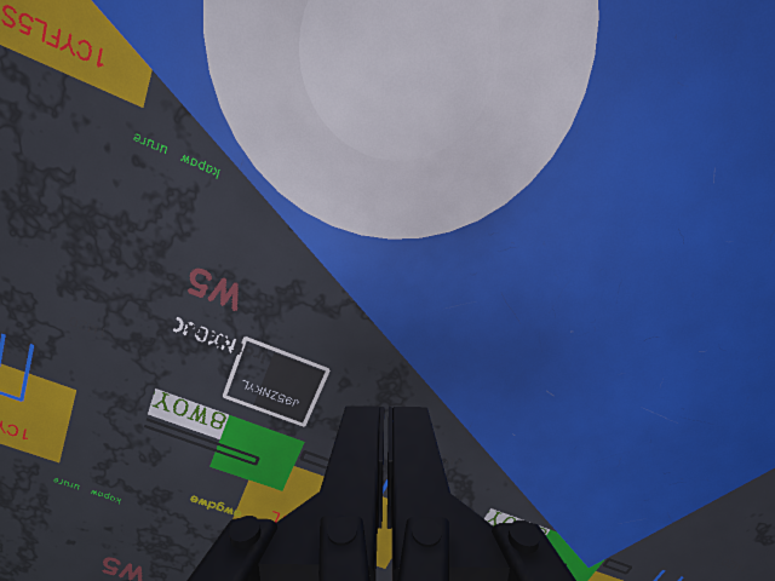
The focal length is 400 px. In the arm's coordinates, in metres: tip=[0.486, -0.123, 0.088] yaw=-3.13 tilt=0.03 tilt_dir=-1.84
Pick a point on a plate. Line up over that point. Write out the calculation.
Plate: pixel (400, 102)
Spot straight below the gripper: (386, 294)
Offset right in the picture ≈ 0.005 m
Offset up in the picture ≈ 0.092 m
Picture right, in the arm's axes = (cos(yaw), sin(yaw)) = (cos(-3.13), sin(-3.13)) = (-1.000, -0.012)
Picture up, in the arm's axes = (-sin(yaw), cos(yaw)) = (0.012, -1.000)
Move = offset right * picture right + offset up * picture up = 0.005 * (-1.000, -0.012) + 0.092 * (0.012, -1.000) = (-0.004, -0.092) m
Goal = tip + move = (0.486, -0.123) + (-0.004, -0.092) = (0.482, -0.215) m
Length of the move = sqrt((-0.004)^2 + (-0.092)^2) = 0.092 m
Lined up already (within 0.02 m)? 0.092 >= 0.02, so no
